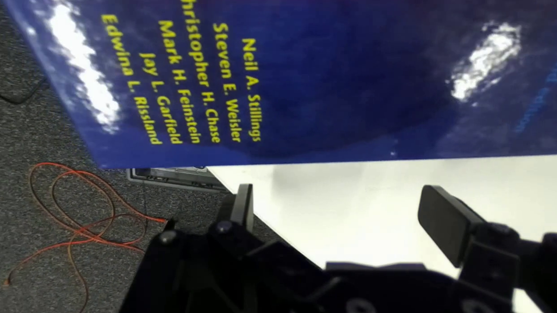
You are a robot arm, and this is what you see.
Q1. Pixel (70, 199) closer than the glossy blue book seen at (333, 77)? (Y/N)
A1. N

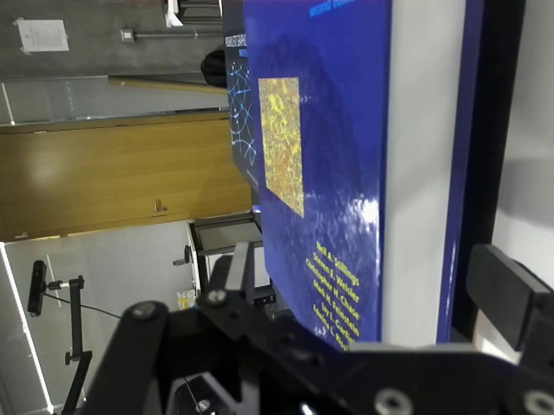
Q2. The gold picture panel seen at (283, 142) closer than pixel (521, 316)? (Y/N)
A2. N

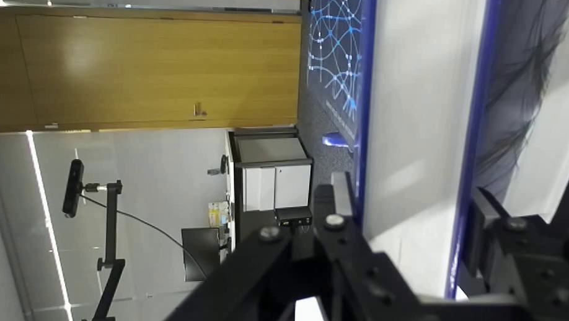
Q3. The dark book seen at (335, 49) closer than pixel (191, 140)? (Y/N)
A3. Y

